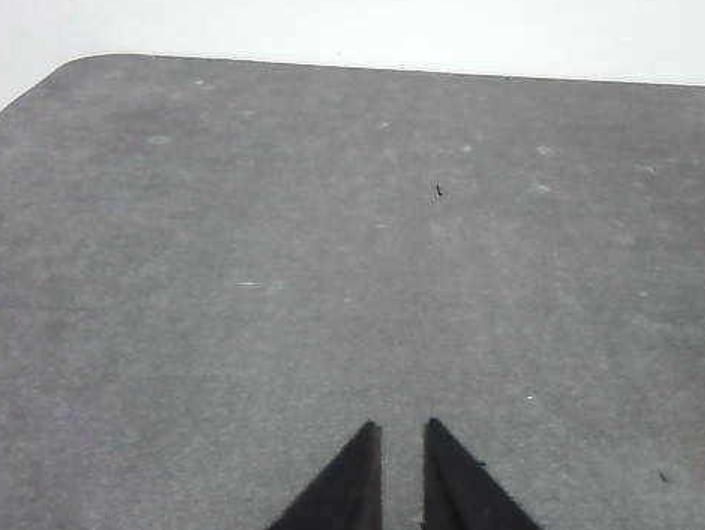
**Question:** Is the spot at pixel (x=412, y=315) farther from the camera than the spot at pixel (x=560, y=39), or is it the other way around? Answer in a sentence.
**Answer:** The spot at pixel (x=560, y=39) is more distant.

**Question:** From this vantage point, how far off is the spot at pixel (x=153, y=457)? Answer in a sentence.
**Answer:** I'd estimate 26.9 centimeters.

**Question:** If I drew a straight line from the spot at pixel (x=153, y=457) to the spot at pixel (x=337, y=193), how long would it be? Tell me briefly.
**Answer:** ~24.2 centimeters

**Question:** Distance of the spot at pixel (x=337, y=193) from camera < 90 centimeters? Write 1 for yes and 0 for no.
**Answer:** 1

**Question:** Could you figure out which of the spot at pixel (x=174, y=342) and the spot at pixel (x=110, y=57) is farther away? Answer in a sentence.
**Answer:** The spot at pixel (x=110, y=57) is more distant.

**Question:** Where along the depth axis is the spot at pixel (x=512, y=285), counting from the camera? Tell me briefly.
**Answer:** 37.6 centimeters or so.

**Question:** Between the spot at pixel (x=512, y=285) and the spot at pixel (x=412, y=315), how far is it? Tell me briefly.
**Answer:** ~6.6 centimeters

